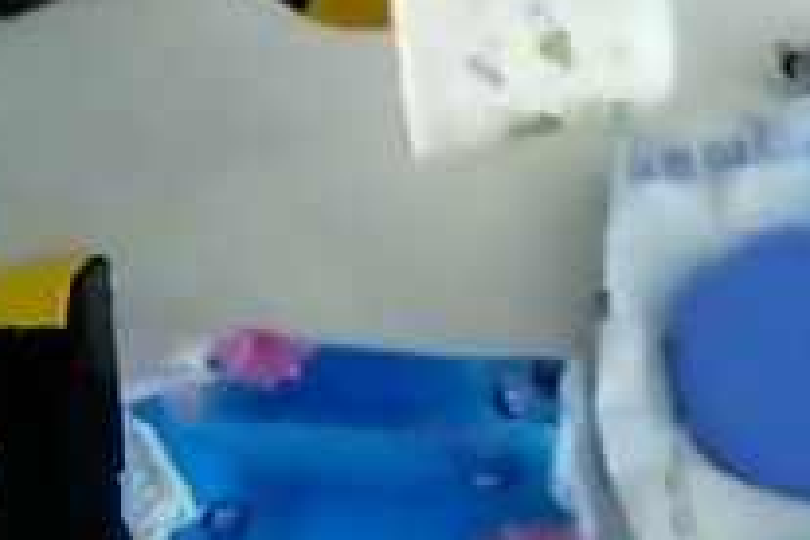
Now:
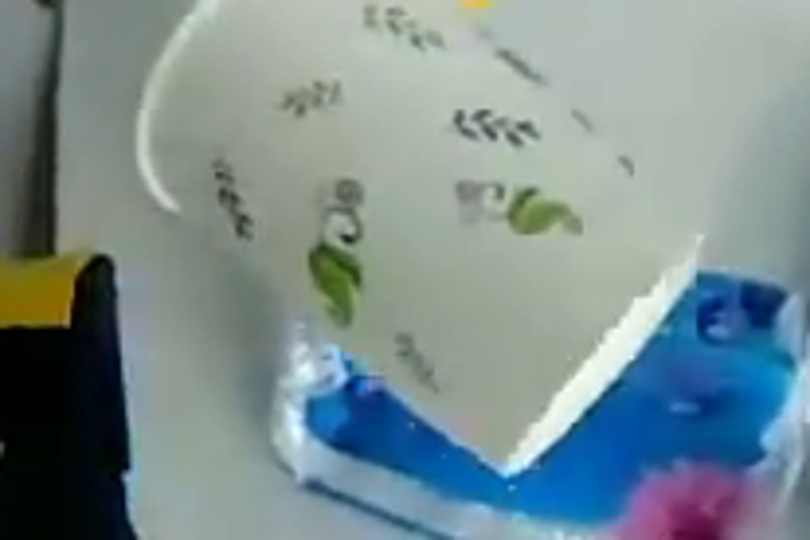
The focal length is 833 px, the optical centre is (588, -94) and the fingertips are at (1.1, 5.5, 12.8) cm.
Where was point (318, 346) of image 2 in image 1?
[171, 484]
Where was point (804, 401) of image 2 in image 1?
[599, 454]
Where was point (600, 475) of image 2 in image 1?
out of view
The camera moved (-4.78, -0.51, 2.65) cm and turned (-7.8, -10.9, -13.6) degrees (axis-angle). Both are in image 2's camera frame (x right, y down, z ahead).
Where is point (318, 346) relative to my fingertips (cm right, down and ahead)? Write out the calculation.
In image 1: (171, 484)
Lens distortion: too large to triangulate
Depth by eye: about 20.1 cm
Right of the camera: about -7.6 cm
Down from the camera: about 12.3 cm
Offset = (right, down, depth) - fingertips = (-7.6, 12.3, 20.1) - (1.1, 5.5, 12.8) = (-8.7, 6.8, 7.3) cm
Between the fingers? no
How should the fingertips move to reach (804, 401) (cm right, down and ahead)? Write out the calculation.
In image 1: (599, 454)
Lens distortion: too large to triangulate
Depth by eye: about 19.1 cm
Right of the camera: about 5.8 cm
Down from the camera: about 13.4 cm
Offset = (right, down, depth) - fingertips = (5.8, 13.4, 19.1) - (1.1, 5.5, 12.8) = (4.7, 7.9, 6.3) cm
Between the fingers? no
